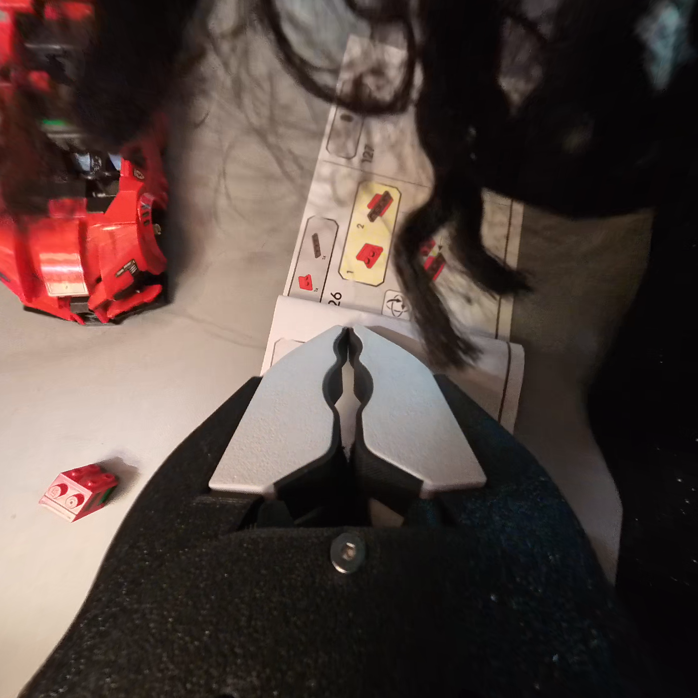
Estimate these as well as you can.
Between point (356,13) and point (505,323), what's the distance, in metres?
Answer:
approx 0.223 m
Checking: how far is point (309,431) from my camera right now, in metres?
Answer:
Its depth is about 0.077 m.
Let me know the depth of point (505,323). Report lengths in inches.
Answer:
Depth: 6.4 in.
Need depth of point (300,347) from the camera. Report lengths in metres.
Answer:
I'd say 0.111 m.
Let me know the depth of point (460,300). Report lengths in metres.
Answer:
Approximately 0.163 m.
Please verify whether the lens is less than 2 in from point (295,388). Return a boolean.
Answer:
false
